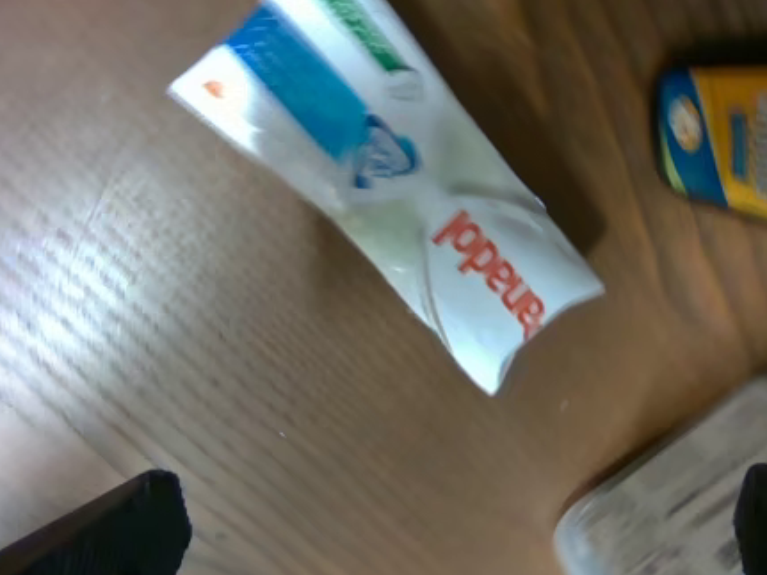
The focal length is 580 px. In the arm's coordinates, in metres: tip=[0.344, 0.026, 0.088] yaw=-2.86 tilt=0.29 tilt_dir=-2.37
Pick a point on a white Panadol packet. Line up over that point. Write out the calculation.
White Panadol packet: pixel (322, 93)
Spot straight below the gripper: (366, 300)
Offset right in the picture: about -0.012 m
Offset up in the picture: about 0.063 m
Picture right, in the arm's axes = (cos(yaw), sin(yaw)) = (cos(-2.86), sin(-2.86)) = (-0.961, -0.278)
Picture up, in the arm's axes = (-sin(yaw), cos(yaw)) = (0.278, -0.961)
Move = offset right * picture right + offset up * picture up = -0.012 * (-0.961, -0.278) + 0.063 * (0.278, -0.961) = (0.029, -0.057) m
Goal = tip + move = (0.344, 0.026) + (0.029, -0.057) = (0.373, -0.031) m
Length of the move = sqrt(0.029^2 + (-0.057)^2) = 0.064 m
Lined up already (within 0.02 m)? 0.064 >= 0.02, so no
